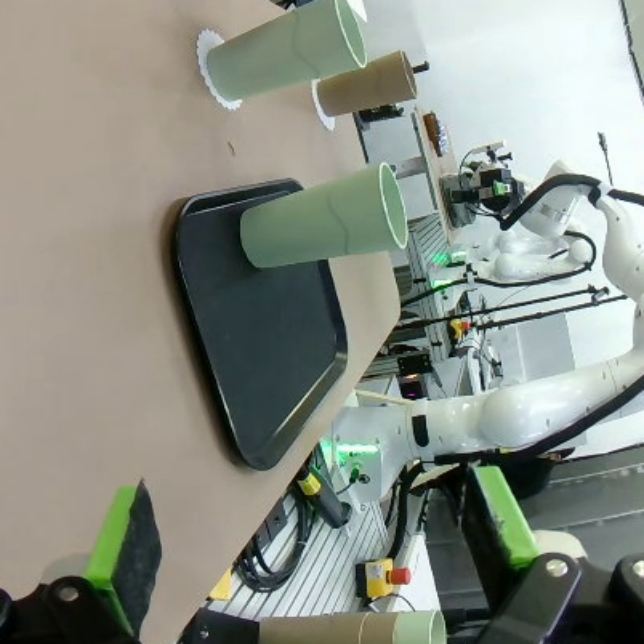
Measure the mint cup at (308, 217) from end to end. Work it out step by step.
True span ≈ 16.7 cm
Edges: (241, 227), (402, 205)
Span in the image = √((402 − 241)² + (227 − 205)²) = 162 px
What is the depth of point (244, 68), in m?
0.580
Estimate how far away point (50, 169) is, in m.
0.359
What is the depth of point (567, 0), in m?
2.977
